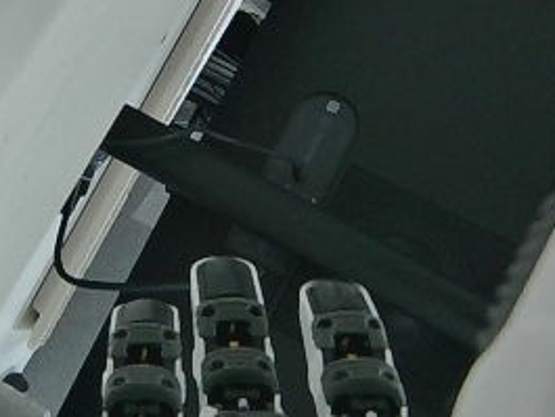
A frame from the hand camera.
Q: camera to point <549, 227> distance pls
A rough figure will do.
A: 0.09 metres
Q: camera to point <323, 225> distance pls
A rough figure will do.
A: 0.59 metres
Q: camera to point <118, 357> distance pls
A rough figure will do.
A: 0.21 metres
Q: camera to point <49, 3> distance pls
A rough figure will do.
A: 0.25 metres
